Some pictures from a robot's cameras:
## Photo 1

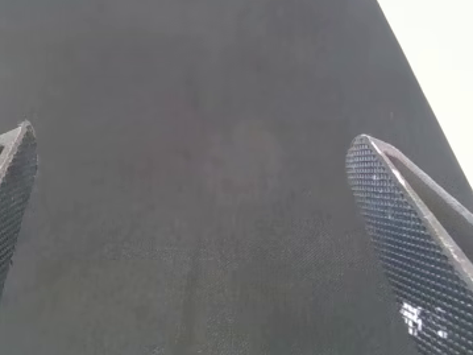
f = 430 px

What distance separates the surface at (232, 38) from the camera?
20.2 inches

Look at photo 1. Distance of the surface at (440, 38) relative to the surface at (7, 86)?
21.1 inches

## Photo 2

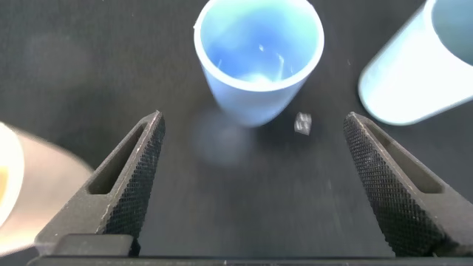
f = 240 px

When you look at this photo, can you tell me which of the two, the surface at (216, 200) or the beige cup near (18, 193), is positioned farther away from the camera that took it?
the surface at (216, 200)

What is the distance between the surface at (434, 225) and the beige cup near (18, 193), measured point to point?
6.8 inches

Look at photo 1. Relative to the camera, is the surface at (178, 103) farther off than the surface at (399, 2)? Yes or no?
no

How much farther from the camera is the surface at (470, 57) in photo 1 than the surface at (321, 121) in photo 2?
13.7 inches

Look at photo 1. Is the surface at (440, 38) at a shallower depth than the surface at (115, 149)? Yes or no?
no

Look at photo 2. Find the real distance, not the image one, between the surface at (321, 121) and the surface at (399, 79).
2.8 inches

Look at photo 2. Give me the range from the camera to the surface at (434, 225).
2.6 inches

